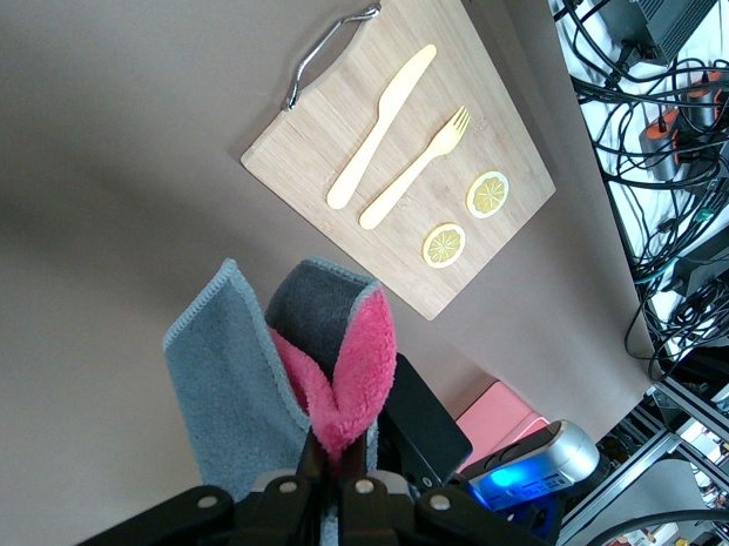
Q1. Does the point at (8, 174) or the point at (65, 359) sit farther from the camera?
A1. The point at (65, 359) is more distant.

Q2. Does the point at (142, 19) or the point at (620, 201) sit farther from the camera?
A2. The point at (620, 201) is more distant.

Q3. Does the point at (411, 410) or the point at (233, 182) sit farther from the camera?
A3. The point at (233, 182) is more distant.

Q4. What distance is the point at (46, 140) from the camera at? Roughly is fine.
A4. Roughly 33 cm from the viewpoint.

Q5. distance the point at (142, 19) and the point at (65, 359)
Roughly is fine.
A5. Around 31 cm, point to point.

